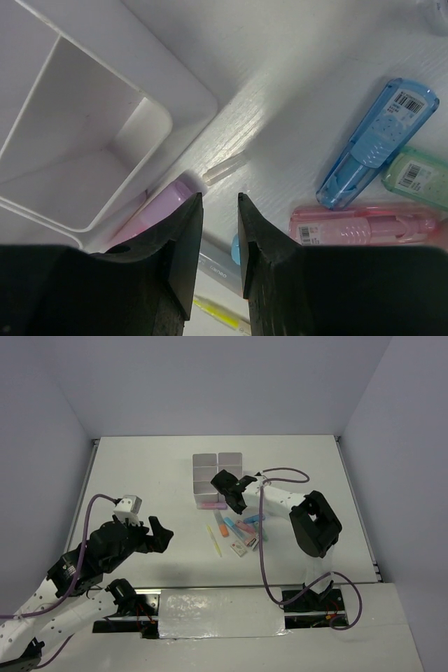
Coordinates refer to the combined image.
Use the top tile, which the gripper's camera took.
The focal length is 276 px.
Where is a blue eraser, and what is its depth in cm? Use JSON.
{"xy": [378, 143], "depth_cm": 14.9}
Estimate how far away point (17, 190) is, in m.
0.142
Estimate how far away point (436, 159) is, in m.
0.146
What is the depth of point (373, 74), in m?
0.151
